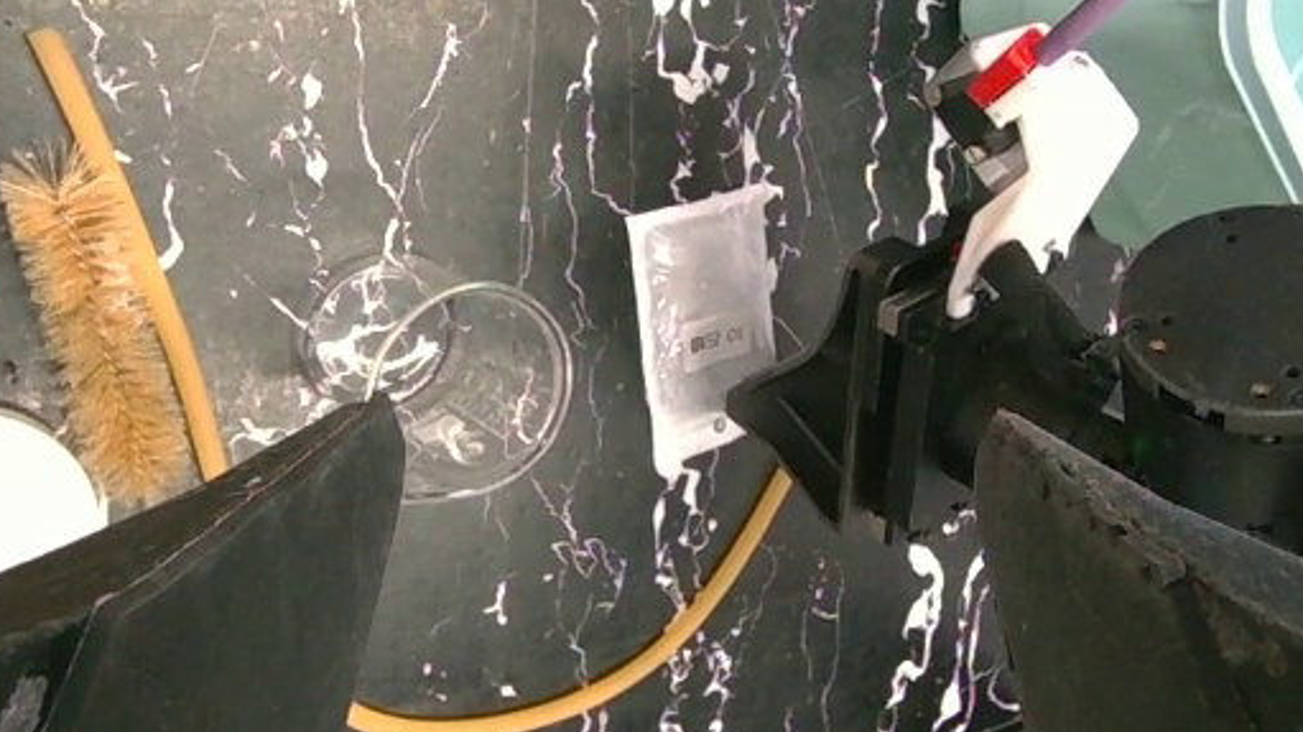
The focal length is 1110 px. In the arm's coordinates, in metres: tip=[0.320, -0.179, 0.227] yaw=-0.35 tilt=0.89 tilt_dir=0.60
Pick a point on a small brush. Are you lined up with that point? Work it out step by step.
Small brush: at (67, 200)
Where the gripper would land if lowered vertically: (254, 235)
Offset right in the image ~ -0.049 m
Offset up in the image ~ 0.014 m
Image right, in the arm's axes = (cos(yaw), sin(yaw)) = (cos(-0.35), sin(-0.35)) = (0.939, -0.343)
Image up, in the arm's axes = (-sin(yaw), cos(yaw)) = (0.343, 0.939)
Move = offset right * image right + offset up * image up = -0.049 * (0.939, -0.343) + 0.014 * (0.343, 0.939) = (-0.041, 0.030) m
New position = tip + move = (0.320, -0.179) + (-0.041, 0.030) = (0.279, -0.149) m
Distance to move = sqrt((-0.041)**2 + 0.030**2) = 0.051 m
Lined up (within 0.02 m)? 0.051 >= 0.02, so no
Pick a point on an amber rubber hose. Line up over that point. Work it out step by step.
Amber rubber hose: at (419, 730)
Where the gripper would land if lowered vertically: (254, 235)
Offset right in the image ~ 0.040 m
Offset up in the image ~ -0.172 m
Image right, in the arm's axes = (cos(yaw), sin(yaw)) = (cos(-0.35), sin(-0.35)) = (0.939, -0.343)
Image up, in the arm's axes = (-sin(yaw), cos(yaw)) = (0.343, 0.939)
Move = offset right * image right + offset up * image up = 0.040 * (0.939, -0.343) + (-0.172) * (0.343, 0.939) = (-0.021, -0.175) m
New position = tip + move = (0.320, -0.179) + (-0.021, -0.175) = (0.299, -0.354) m
Distance to move = sqrt((-0.021)**2 + (-0.175)**2) = 0.176 m
Lined up before the move (within 0.02 m)? 0.176 >= 0.02, so no
